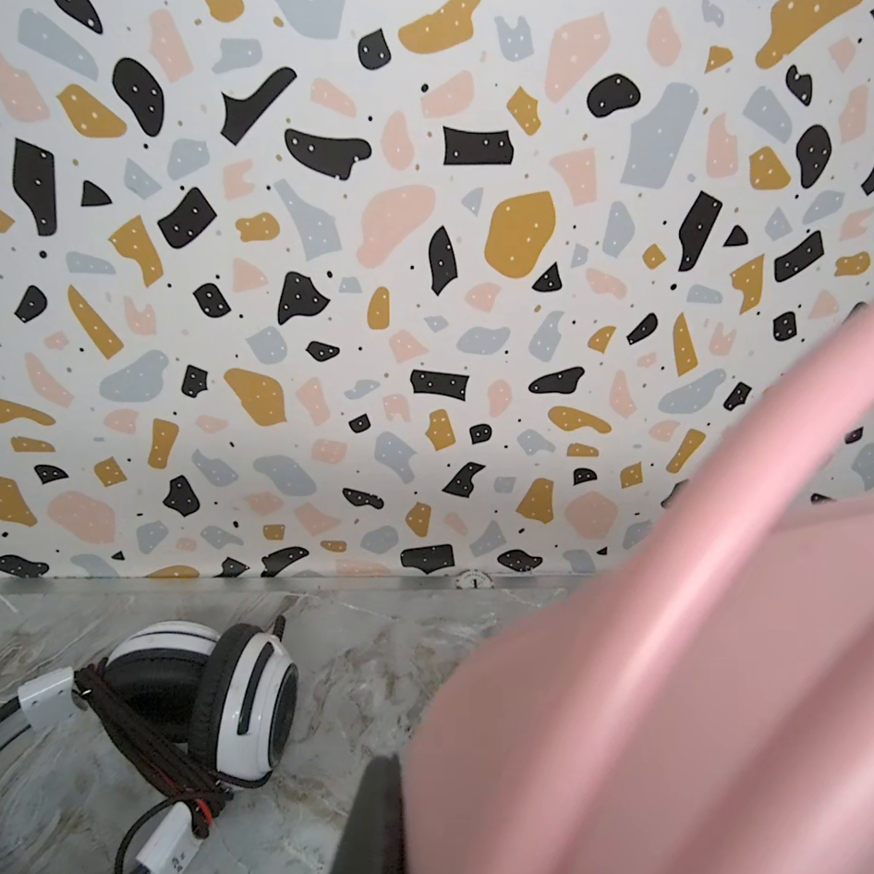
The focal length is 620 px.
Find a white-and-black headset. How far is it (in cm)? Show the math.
Position in the image: (193, 682)
Opposite edges: (20, 686), (200, 839)
Span in pixels = sqrt((200 - 20)^2 + (839 - 686)^2) = 236 px
True span: about 15.8 cm
Depth = focal length * true span / span in pixels = 620 * 15.8 / 236 = 41.5 cm
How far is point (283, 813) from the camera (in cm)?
44.6
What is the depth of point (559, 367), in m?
0.561
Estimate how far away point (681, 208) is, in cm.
49.8
